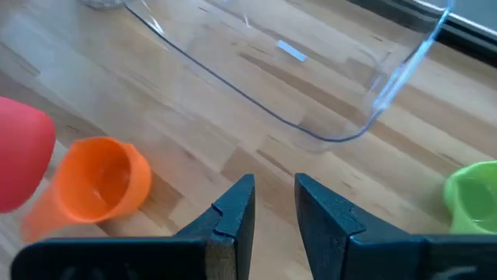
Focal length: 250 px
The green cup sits 25.4 cm from the camera.
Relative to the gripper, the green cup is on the right.
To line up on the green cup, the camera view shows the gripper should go down.
